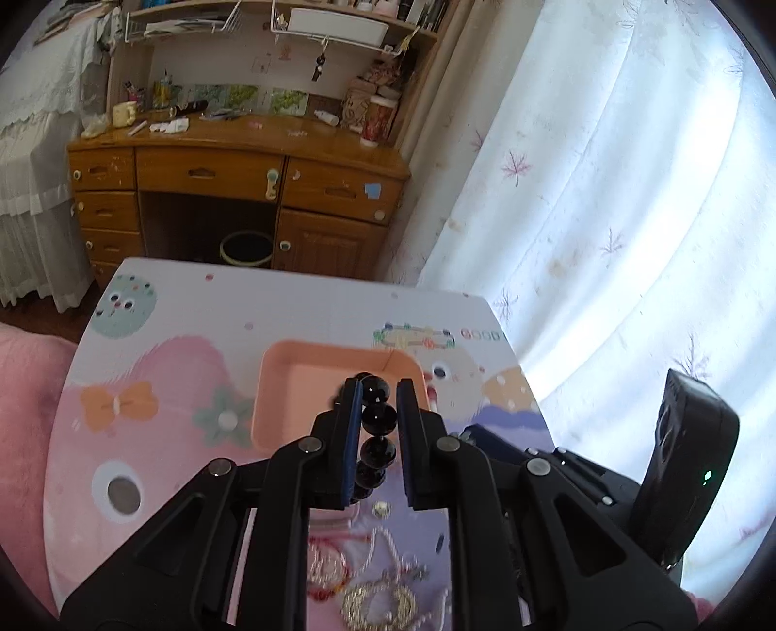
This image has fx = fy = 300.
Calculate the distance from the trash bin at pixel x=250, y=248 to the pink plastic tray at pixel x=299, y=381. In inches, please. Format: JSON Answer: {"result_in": 38.9}
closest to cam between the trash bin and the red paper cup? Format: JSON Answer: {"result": "red paper cup"}
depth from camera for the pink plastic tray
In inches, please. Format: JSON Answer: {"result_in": 13.0}
